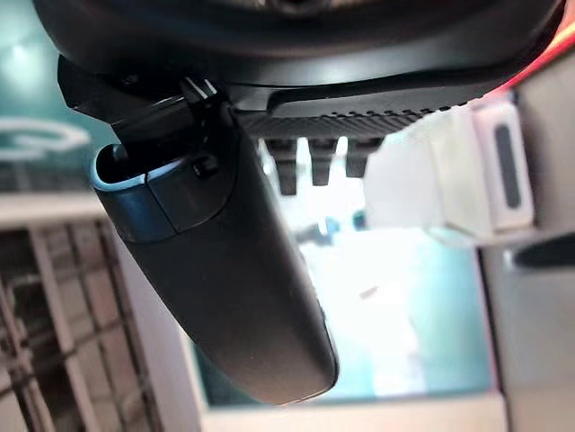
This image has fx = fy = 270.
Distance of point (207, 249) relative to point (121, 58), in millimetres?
Roughly 38 mm
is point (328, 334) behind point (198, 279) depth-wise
Yes
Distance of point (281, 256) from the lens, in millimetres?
Roughly 68 mm
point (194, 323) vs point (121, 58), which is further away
Point (194, 323)
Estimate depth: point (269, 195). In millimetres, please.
Roughly 68 mm
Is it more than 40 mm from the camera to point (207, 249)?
Yes
